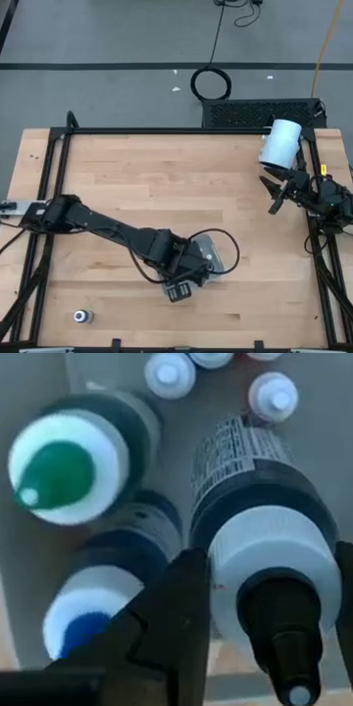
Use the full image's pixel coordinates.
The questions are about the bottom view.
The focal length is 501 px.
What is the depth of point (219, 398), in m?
0.214
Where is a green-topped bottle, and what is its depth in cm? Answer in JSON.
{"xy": [65, 470], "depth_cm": 11.4}
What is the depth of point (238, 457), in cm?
13.2
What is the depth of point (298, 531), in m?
0.096
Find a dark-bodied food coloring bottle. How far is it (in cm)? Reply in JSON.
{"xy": [245, 483], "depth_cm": 11.3}
